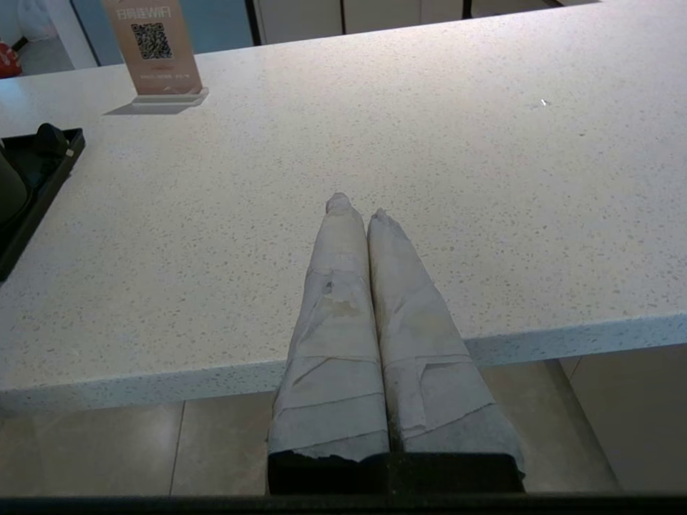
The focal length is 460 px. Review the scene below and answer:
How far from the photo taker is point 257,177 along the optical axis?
0.453m

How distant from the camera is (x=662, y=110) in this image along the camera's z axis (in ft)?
1.589

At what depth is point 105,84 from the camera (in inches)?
26.10

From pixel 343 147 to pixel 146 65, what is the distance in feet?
1.030

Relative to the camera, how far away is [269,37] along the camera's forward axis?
183.4 cm

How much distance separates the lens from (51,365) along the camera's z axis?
1.018ft

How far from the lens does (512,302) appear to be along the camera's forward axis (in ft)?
1.057

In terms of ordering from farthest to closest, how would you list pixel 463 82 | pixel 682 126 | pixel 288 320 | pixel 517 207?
pixel 463 82, pixel 682 126, pixel 517 207, pixel 288 320

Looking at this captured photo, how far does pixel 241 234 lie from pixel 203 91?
0.317 meters

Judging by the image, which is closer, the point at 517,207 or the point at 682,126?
the point at 517,207

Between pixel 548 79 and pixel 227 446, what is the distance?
3.684 ft

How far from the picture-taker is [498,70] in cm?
58.3

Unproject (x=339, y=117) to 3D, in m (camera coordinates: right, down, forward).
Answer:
(-0.005, -0.160, 0.529)

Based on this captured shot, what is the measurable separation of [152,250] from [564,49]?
57.2 cm

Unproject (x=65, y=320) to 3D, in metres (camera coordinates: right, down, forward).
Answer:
(-0.211, 0.048, 0.339)

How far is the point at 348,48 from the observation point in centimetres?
67.3

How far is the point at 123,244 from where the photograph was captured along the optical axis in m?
0.397

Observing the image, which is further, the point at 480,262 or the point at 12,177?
the point at 12,177

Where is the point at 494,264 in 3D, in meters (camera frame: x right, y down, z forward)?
(0.112, 0.005, 0.348)

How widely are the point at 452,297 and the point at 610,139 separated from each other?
263 millimetres

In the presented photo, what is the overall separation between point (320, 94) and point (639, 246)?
1.280 feet

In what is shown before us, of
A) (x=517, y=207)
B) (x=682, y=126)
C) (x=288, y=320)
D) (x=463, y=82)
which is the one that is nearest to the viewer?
(x=288, y=320)

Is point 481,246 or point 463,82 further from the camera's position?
point 463,82
